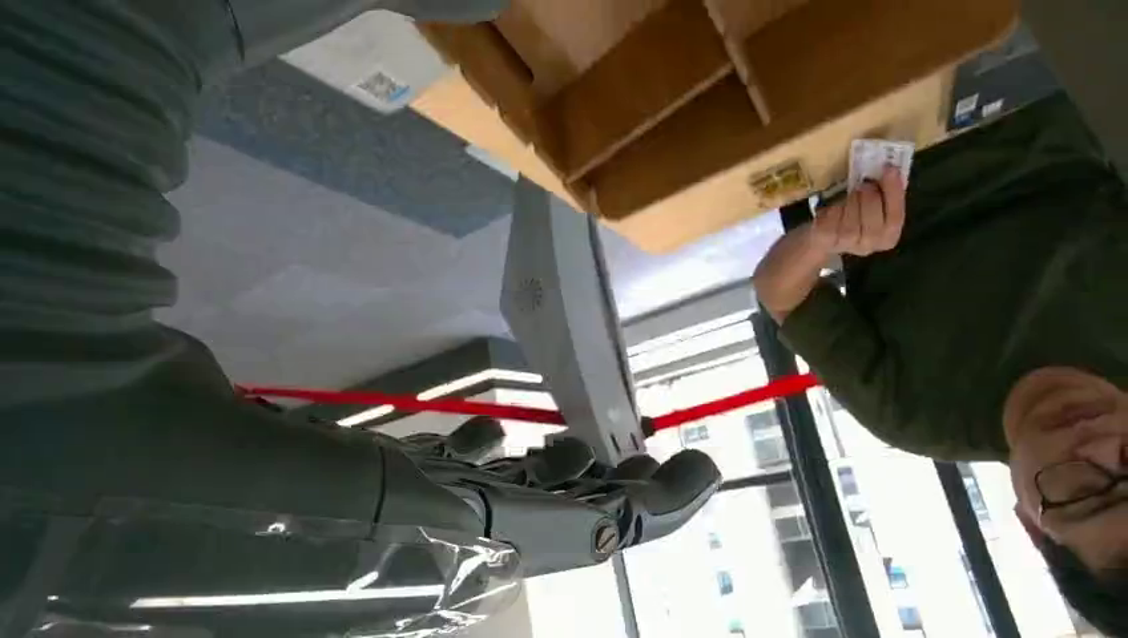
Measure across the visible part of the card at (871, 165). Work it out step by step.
Real span ≈ 6.3 cm
Opposite edges: (849, 165), (910, 165)
Span in pixels = 910 - 849 = 61 px
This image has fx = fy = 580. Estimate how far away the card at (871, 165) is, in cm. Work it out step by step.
Distance = focal length * real span / span in pixels = 580 * 6.3 / 61 = 59.9 cm
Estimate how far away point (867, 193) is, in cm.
60.9
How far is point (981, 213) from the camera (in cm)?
75.8
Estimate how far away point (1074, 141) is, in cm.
71.8
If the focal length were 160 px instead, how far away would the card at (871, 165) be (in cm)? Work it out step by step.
Distance = focal length * real span / span in pixels = 160 * 6.3 / 61 = 16.5 cm
